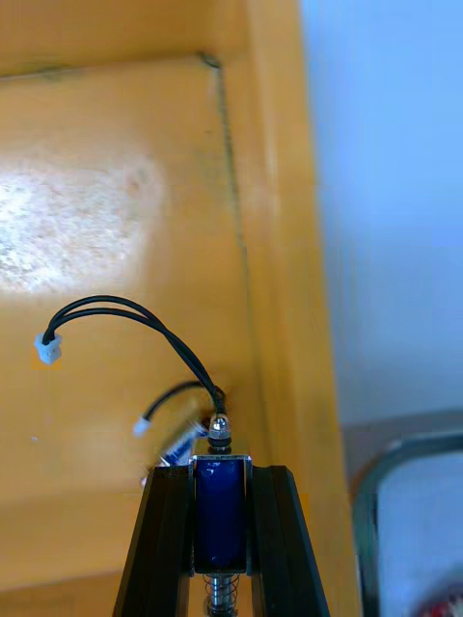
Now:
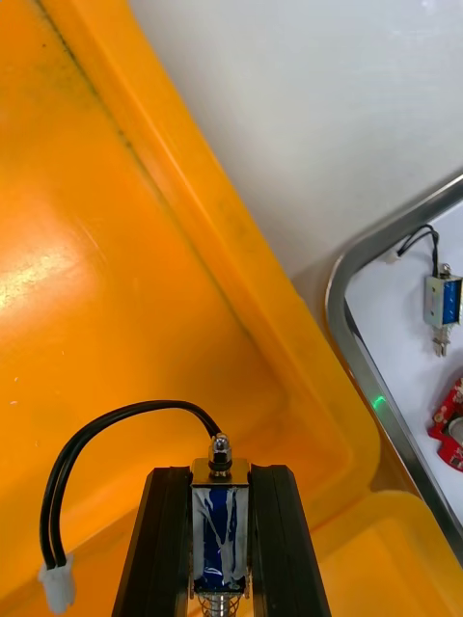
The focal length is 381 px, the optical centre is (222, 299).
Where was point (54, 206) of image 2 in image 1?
[151, 277]
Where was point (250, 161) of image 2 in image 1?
[348, 307]
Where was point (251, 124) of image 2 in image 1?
[364, 274]
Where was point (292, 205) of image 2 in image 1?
[369, 362]
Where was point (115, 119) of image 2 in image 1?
[242, 222]
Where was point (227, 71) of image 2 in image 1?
[364, 218]
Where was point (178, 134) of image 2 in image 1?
[309, 308]
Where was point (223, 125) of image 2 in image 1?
[338, 265]
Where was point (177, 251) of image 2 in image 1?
[243, 361]
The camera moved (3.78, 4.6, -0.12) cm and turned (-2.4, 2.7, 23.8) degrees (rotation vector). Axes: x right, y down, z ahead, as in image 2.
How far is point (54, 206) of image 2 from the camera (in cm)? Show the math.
Match in image 1: (151, 277)
Lens distortion: small
Without the rotation = (151, 277) rotated by (2.4, -2.7, -23.8) degrees = (126, 296)
Disparity in y = 296 - 206 = 90 px
Pixels from centre = 296 - 299 = -3 px
Depth = (focal length * move down - pixels from centre * move ahead) / disparity = (381 * 4.6 - (-3) * (-0.12)) / 90 = (1752.6 - 0.36) / 90 = 1752.24 / 90 = 19.5 cm
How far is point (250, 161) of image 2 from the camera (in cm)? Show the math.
Match in image 1: (348, 307)
Lens distortion: small
Without the rotation = (348, 307) rotated by (2.4, -2.7, -23.8) degrees = (319, 244)
Disparity in y = 244 - 161 = 83 px
Pixels from centre = 244 - 299 = -55 px
Depth = (focal length * move down - pixels from centre * move ahead) / disparity = (381 * 4.6 - (-55) * (-0.12)) / 83 = (1752.6 - 6.6) / 83 = 1746 / 83 = 21.0 cm
